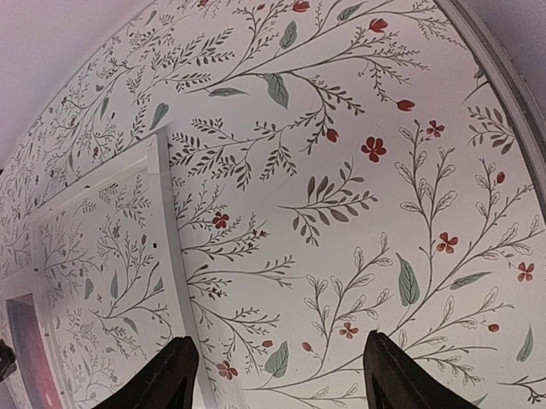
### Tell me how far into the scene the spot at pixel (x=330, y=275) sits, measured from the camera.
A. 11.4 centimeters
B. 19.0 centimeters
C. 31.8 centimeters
B

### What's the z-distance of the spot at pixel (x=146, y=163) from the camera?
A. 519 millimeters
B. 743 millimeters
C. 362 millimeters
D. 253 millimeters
D

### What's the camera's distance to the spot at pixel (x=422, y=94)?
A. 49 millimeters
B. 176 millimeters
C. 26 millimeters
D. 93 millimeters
B

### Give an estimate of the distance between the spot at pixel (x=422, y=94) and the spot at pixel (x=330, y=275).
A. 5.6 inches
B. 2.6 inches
A

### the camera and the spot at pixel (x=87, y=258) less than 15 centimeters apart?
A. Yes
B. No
B

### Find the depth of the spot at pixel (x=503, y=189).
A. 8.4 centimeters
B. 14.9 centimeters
B

